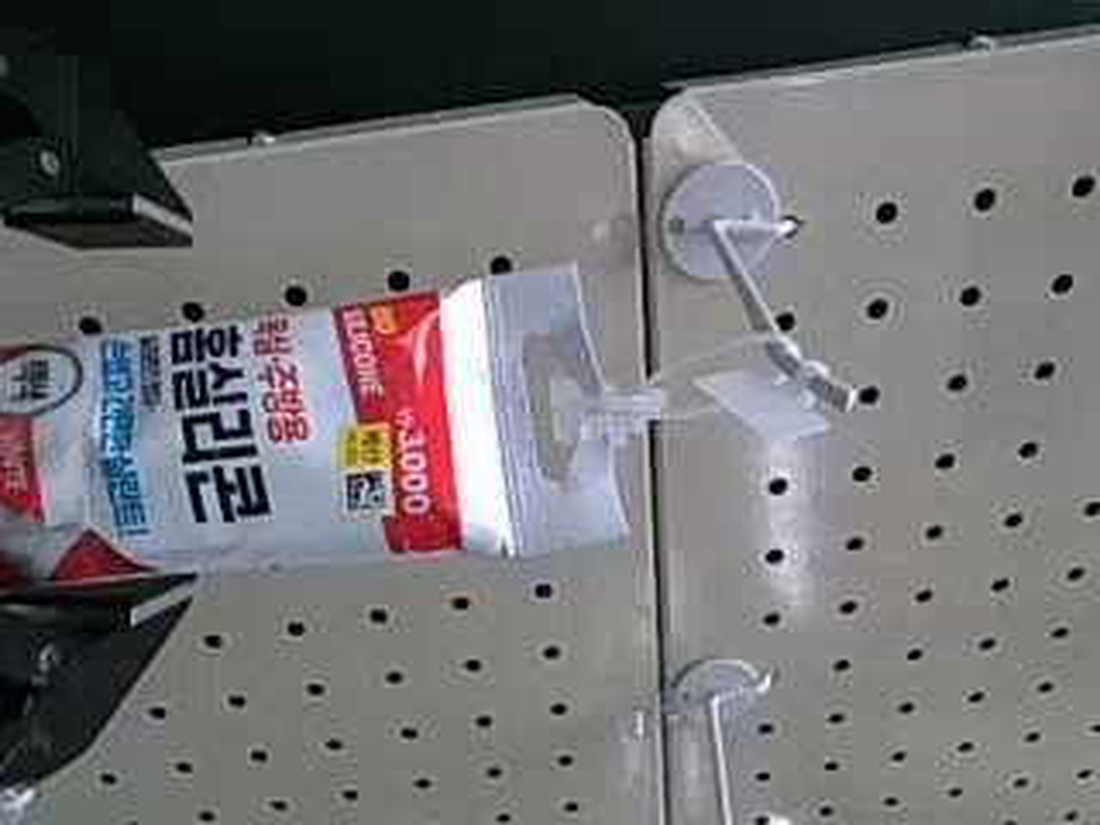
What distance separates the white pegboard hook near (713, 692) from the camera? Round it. 28 cm or so.
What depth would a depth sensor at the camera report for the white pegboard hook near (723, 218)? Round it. It's 21 cm away.
